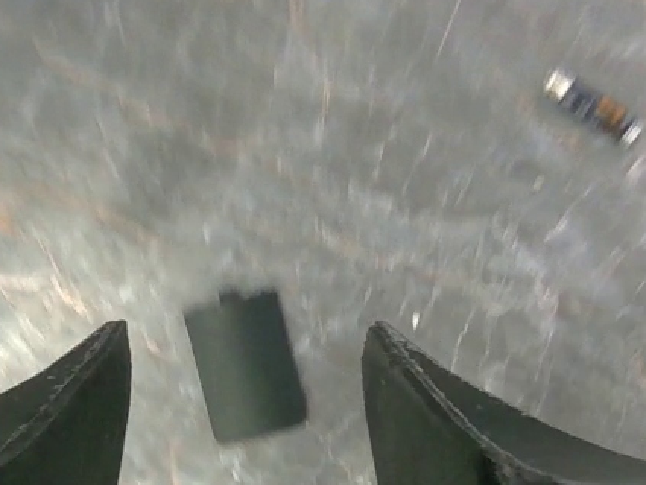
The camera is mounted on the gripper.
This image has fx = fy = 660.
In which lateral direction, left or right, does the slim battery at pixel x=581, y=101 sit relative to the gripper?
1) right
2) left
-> 1
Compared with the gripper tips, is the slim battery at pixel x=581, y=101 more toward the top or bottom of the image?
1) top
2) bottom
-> 1
